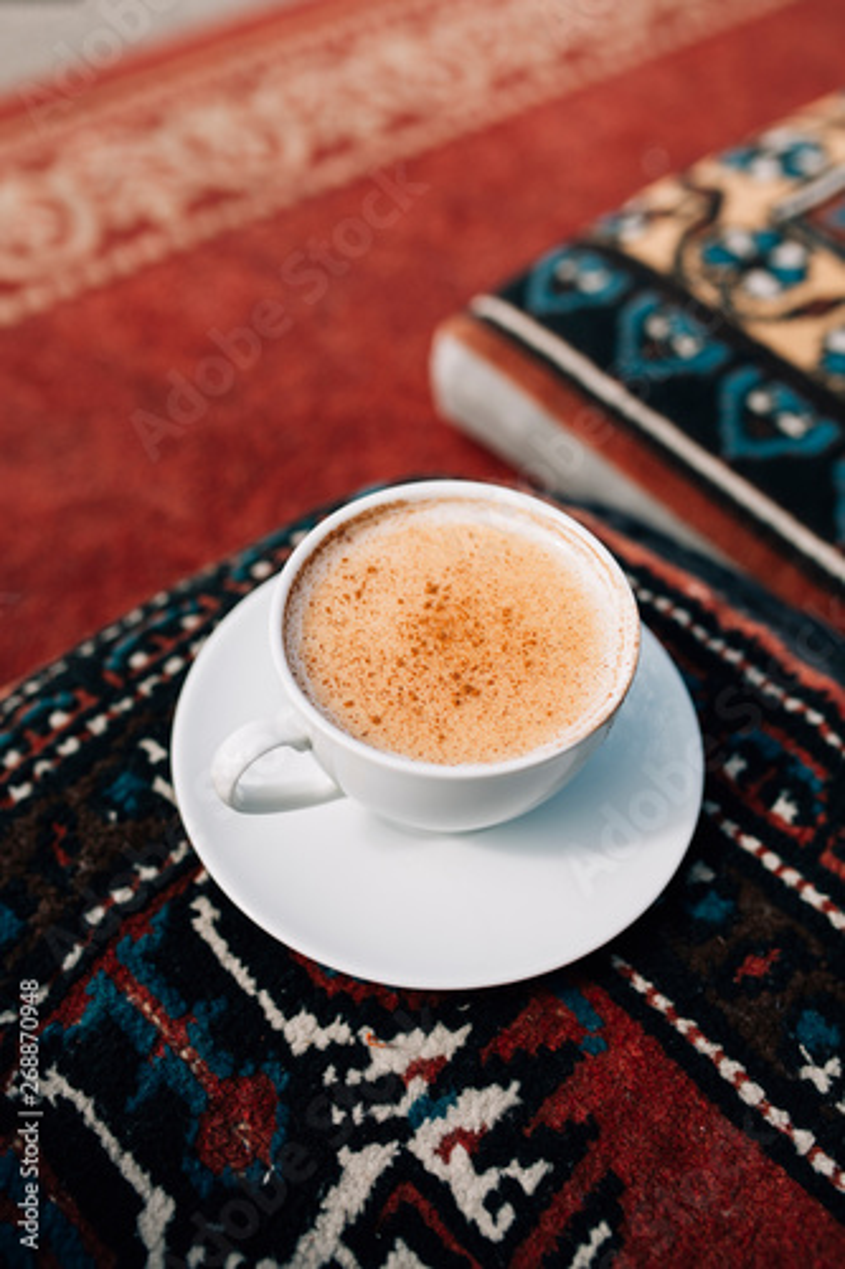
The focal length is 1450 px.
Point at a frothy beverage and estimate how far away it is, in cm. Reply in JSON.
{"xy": [458, 630], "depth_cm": 39.6}
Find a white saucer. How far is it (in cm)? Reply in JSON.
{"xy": [442, 876], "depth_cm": 38.4}
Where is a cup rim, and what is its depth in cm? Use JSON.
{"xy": [422, 496], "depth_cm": 41.9}
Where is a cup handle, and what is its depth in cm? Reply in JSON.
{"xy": [277, 785], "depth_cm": 37.9}
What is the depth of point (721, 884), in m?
0.413
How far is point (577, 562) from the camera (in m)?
0.411
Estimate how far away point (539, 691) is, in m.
0.386
